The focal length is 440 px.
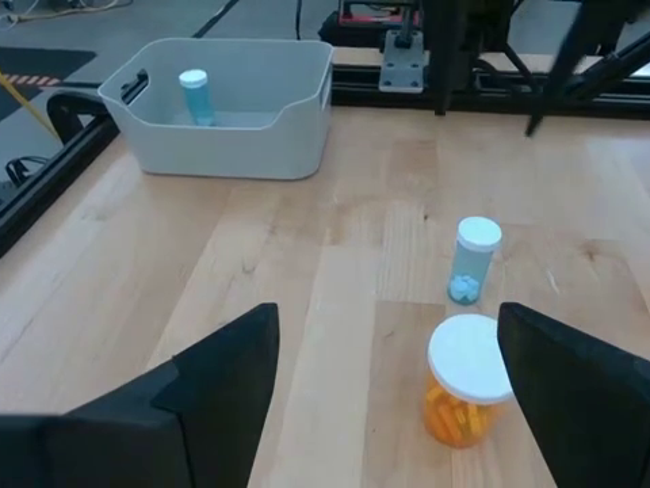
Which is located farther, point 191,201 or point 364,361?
point 191,201

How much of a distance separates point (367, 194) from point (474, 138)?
14.7 centimetres

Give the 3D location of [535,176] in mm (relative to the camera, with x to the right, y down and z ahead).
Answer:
(197, -63, 399)

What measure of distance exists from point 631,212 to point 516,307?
1.118 feet

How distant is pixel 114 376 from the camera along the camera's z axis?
27.7cm

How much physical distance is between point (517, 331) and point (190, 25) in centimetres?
360.7

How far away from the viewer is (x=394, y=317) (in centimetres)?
29.5

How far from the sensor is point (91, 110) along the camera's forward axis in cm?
48.1

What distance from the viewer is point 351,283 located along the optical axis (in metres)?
0.319

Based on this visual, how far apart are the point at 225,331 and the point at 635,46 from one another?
519mm

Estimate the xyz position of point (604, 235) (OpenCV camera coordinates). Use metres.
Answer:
(0.226, -0.007, 0.340)

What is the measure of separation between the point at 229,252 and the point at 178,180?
0.117 metres

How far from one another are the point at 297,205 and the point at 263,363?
30.2cm

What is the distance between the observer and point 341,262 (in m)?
0.336

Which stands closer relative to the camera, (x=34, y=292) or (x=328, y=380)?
(x=328, y=380)

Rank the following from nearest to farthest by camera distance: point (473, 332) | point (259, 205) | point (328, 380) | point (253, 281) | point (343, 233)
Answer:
point (473, 332) → point (328, 380) → point (253, 281) → point (343, 233) → point (259, 205)

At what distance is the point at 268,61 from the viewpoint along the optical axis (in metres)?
0.463

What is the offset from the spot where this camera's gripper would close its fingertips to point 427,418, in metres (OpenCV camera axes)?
(0.038, 0.074, 0.124)

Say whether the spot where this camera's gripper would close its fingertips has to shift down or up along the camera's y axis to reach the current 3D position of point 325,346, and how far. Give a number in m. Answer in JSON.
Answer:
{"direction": "down", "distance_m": 0.046}

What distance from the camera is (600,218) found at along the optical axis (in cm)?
35.3

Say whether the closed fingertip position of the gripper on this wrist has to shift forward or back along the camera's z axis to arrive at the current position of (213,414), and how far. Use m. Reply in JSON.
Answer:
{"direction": "back", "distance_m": 0.039}

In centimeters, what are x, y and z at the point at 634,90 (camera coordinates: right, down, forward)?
(35.5, -17.6, 47.9)

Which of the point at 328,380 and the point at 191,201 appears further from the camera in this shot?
the point at 191,201

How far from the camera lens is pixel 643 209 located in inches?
14.11

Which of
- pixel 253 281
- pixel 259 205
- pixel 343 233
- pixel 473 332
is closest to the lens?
pixel 473 332

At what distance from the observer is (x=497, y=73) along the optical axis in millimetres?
505

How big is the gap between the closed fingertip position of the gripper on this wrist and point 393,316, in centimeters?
19.2
